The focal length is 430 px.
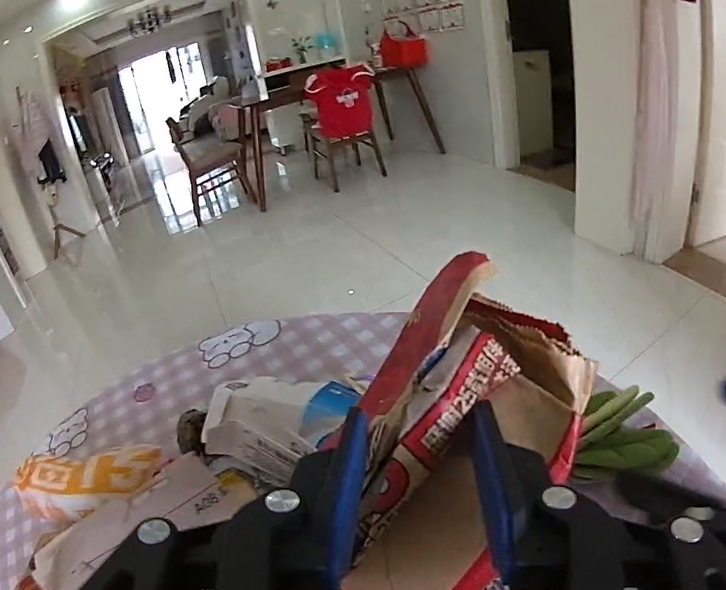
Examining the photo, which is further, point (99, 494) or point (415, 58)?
point (415, 58)

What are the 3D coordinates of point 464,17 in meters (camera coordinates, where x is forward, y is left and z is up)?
(2.245, -0.575, 1.745)

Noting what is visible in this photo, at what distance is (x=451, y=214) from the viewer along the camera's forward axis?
2.144 m

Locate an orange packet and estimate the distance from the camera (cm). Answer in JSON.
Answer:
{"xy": [83, 471], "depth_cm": 21.1}

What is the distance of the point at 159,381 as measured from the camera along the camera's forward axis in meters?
0.353

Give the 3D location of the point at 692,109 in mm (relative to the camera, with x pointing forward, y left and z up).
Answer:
(1137, -1182, 710)

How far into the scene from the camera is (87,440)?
0.997 feet

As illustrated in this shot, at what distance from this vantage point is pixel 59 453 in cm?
29.3

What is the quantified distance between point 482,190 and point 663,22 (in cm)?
145.5

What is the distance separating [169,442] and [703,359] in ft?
4.540

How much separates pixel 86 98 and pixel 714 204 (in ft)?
18.574

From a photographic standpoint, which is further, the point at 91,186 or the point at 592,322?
the point at 91,186

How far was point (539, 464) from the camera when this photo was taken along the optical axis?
0.084 m

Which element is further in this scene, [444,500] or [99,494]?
[99,494]

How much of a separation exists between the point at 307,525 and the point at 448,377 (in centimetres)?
5.8

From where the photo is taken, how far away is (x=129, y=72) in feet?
13.667

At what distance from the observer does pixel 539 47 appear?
7.742ft

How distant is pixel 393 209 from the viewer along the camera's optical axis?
2.334m
